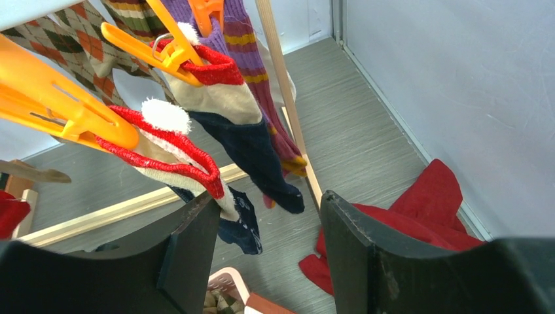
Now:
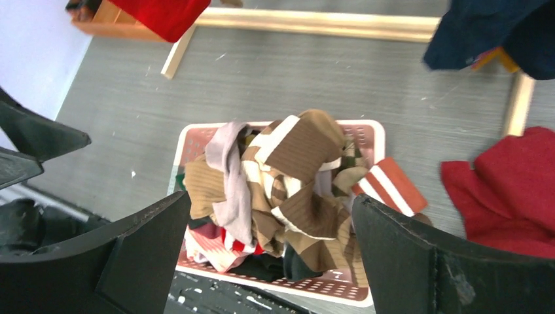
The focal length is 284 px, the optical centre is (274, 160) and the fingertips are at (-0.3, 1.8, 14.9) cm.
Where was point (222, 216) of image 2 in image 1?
out of view
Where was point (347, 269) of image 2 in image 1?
out of view
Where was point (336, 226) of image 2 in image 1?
out of view
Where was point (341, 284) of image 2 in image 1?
out of view
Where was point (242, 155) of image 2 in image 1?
out of view
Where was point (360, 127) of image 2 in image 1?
[220, 277]
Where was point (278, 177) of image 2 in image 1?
out of view
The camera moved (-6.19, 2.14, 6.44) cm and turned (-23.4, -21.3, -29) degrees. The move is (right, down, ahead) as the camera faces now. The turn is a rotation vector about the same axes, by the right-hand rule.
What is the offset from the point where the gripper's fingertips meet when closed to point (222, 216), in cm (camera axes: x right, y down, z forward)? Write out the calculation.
Match in image 1: out of view, so can't triangulate
Depth by eye ≈ 32.8 cm
Right of the camera = (x - centre x) × depth / focal length = (222 - 274) × 32.8 / 284 = -6.0 cm
Down from the camera = (y - centre y) × depth / focal length = (216 - 160) × 32.8 / 284 = 6.5 cm
From the fingertips = (right, down, depth) - fingertips = (-6.0, 6.5, 32.8) - (-0.3, 1.8, 14.9) = (-5.7, 4.7, 17.9) cm
If I closed now, would that point be between the fingertips? no
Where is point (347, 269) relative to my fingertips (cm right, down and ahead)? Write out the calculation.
Match in image 1: out of view, so can't triangulate
Depth by eye ≈ 36.6 cm
Right of the camera ≈ 9.5 cm
Down from the camera ≈ 14.2 cm
From the fingertips = (right, down, depth) - fingertips = (9.5, 14.2, 36.6) - (-0.3, 1.8, 14.9) = (9.8, 12.4, 21.7) cm
If I closed now, would that point be between the fingertips? no
